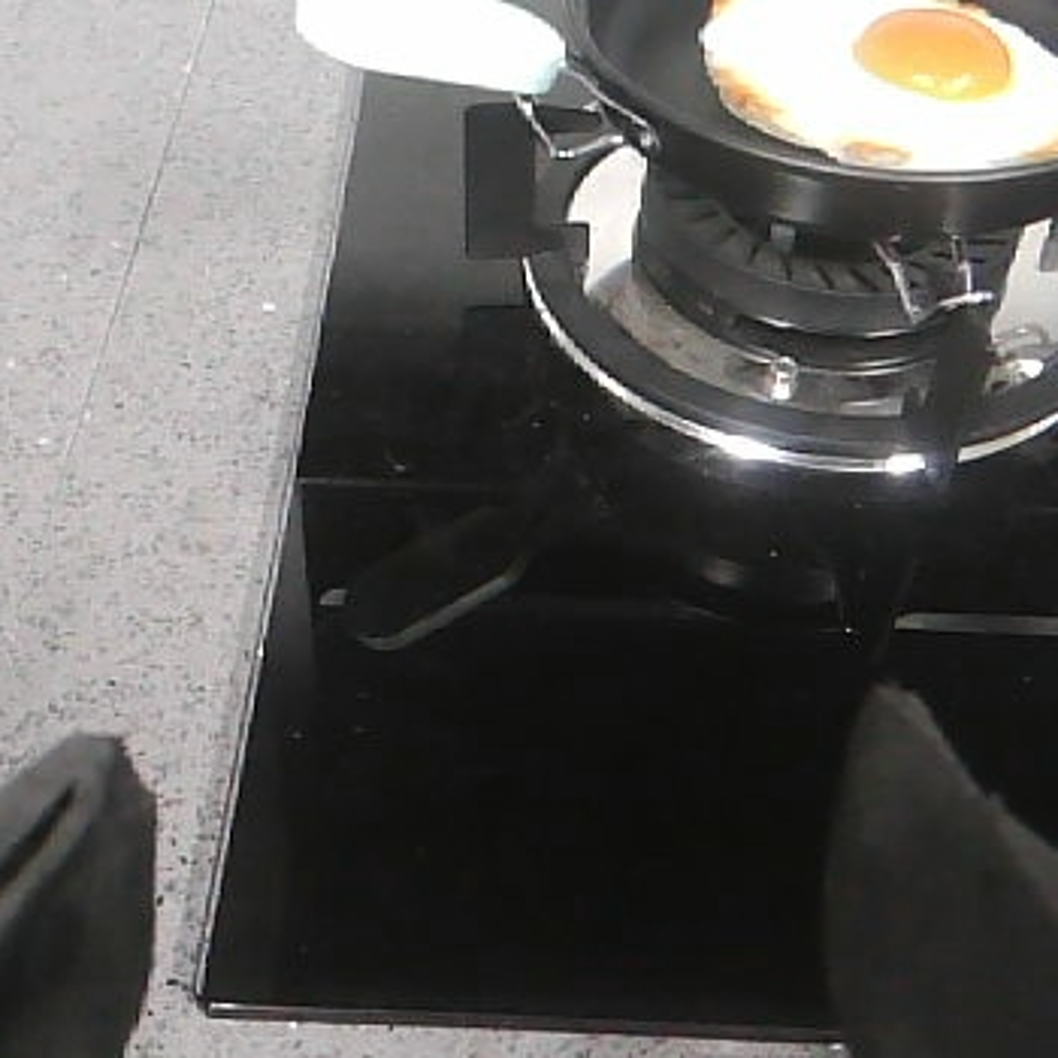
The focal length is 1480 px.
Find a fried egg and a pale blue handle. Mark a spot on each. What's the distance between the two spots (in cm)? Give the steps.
Fried egg: pixel (866, 68), depth ≈ 39.5 cm
Pale blue handle: pixel (400, 28), depth ≈ 32.9 cm
Offset in the image plane ≈ 11.9 cm
Depth offset = 39.5 - 32.9 = 6.6 cm
Distance = √(offset in the image plane² + depth offset²) = √(11.9² + 6.6²) = 13.6 cm
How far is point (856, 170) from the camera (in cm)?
33.8
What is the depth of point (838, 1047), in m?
0.293
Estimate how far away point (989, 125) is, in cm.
38.4
